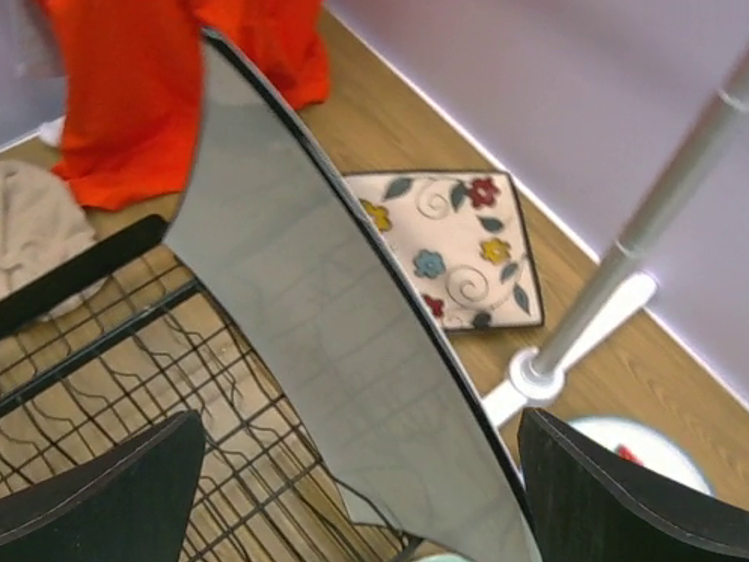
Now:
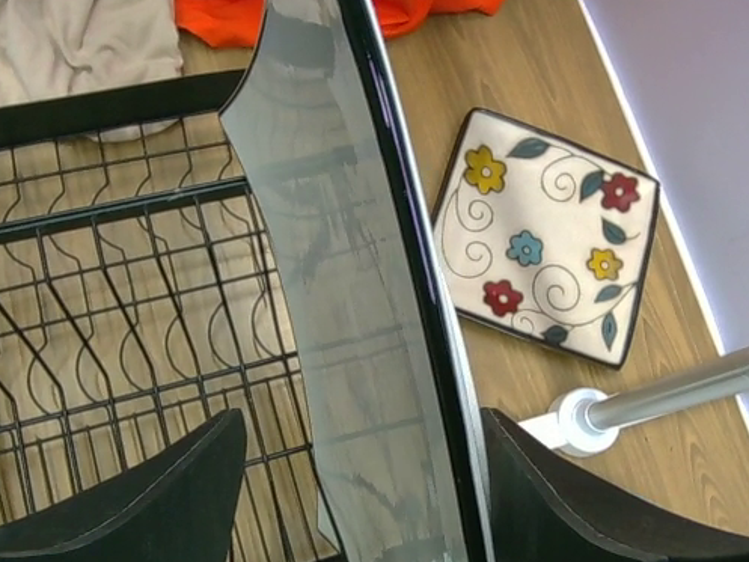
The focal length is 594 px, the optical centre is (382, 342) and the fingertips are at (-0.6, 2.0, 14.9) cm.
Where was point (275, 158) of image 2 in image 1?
[228, 248]
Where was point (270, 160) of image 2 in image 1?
[225, 251]
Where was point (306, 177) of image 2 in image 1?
[259, 252]
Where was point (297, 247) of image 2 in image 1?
[265, 314]
